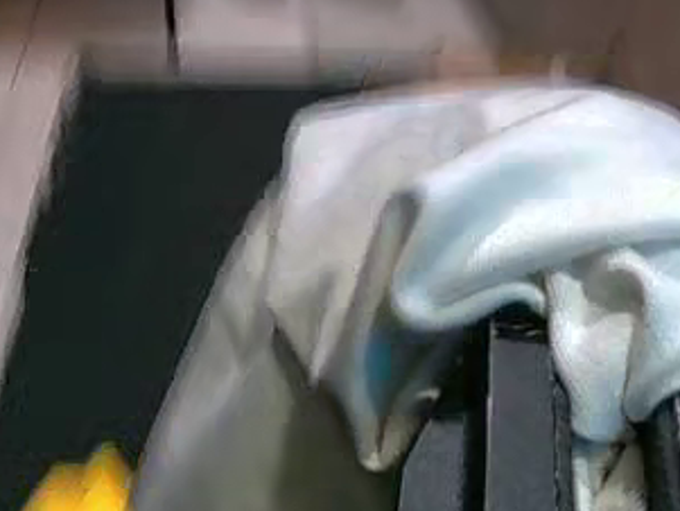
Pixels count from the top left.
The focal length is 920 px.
> What depth would a depth sensor at the camera report for the white garment seen at (577, 231)? I need it in centimeters.
8.4 cm
> closer one? pixel (471, 172) / pixel (276, 446)
pixel (471, 172)
> what depth is pixel (419, 276) at
I need it in centimeters.
8.6 cm
